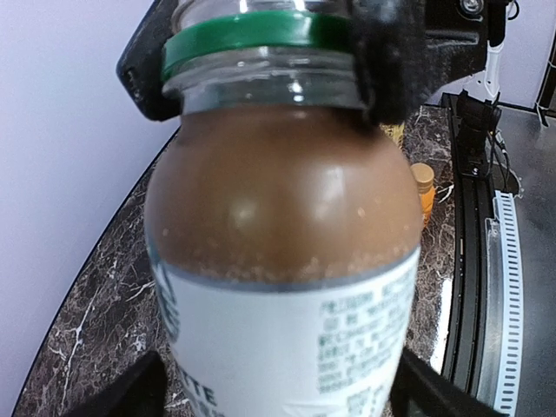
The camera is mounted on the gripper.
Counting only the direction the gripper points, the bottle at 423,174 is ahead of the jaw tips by 0.304 m.
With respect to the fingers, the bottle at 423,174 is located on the right.
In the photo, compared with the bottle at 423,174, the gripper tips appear lower.
